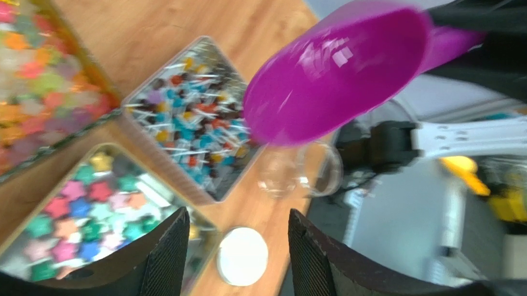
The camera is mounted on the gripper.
I need to line up with the scoop at [336, 72]. How far sideways? Tell me briefly.
Roughly 5.8cm to the right for the scoop at [336, 72].
Please estimate how far the scoop at [336, 72] lies ahead of the gripper tips along its pointing axis. Tell me briefly.
8.8cm ahead.
